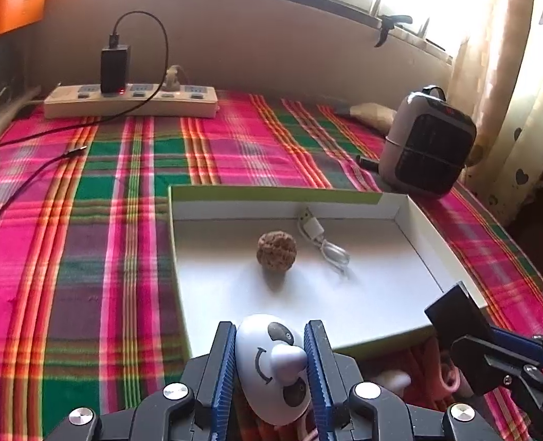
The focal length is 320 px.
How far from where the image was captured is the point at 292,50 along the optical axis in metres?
0.55

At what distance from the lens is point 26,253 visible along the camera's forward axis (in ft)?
0.61

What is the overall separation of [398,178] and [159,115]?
330mm

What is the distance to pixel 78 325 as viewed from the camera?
0.530 ft

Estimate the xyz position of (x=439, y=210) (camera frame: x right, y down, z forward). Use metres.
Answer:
(0.232, -0.017, 0.395)

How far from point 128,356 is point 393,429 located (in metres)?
0.15

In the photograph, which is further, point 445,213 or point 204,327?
point 445,213

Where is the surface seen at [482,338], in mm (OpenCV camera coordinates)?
(116, 62, 136)

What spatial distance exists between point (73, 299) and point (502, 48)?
0.70 meters

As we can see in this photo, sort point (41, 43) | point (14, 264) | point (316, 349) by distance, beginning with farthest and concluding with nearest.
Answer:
point (41, 43), point (14, 264), point (316, 349)

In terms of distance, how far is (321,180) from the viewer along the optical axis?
36.1 cm

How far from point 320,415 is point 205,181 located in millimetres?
257

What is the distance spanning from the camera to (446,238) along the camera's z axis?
343mm

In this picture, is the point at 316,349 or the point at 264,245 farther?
the point at 264,245

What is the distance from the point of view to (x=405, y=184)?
0.39 meters

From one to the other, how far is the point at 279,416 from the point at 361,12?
0.69 meters

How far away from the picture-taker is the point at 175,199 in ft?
0.78

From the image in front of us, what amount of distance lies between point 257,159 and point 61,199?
0.710 ft

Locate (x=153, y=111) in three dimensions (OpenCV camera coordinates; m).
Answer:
(-0.160, -0.152, 0.395)

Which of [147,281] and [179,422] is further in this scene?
[147,281]

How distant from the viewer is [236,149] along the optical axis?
36.8 cm

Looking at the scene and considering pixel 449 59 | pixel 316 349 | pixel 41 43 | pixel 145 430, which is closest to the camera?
pixel 145 430

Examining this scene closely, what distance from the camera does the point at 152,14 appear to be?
1.465 ft
